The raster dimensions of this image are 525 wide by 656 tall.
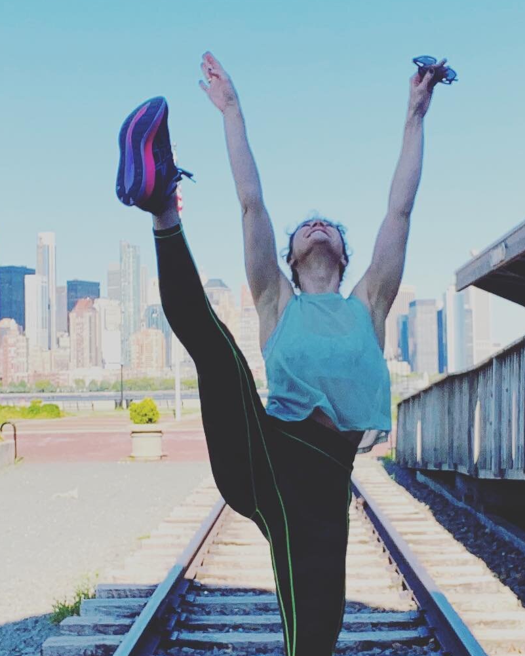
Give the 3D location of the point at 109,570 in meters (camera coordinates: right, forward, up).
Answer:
(-1.12, 7.41, -1.77)

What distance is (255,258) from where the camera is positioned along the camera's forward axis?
2.46 metres

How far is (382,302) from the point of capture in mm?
2629

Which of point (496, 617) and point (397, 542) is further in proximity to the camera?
point (397, 542)

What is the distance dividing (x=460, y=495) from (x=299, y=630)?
11.3 metres

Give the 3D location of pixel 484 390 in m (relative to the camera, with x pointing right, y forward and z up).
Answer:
(2.33, 10.62, -0.66)

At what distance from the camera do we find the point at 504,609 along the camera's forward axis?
587 centimetres

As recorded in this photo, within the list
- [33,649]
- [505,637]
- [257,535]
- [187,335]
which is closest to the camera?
[187,335]

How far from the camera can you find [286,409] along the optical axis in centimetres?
245

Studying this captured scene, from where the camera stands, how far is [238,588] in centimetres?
698

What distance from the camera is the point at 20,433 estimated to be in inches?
1362

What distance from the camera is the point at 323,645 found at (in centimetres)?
252

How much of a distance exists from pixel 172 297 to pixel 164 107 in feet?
1.38

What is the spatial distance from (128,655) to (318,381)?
2.71 metres

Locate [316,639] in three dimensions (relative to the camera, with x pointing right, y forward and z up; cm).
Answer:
(13, 250, -77)

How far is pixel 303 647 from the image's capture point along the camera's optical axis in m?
2.51

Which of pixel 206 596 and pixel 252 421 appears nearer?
pixel 252 421

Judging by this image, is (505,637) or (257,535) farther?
(257,535)

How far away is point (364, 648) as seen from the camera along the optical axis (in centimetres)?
539

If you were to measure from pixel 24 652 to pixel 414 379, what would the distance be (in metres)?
74.3

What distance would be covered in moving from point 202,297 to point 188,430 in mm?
33465

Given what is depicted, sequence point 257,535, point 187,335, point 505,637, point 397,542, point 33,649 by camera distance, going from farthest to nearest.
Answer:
1. point 257,535
2. point 397,542
3. point 33,649
4. point 505,637
5. point 187,335

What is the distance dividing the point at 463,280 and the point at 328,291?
36.8 ft
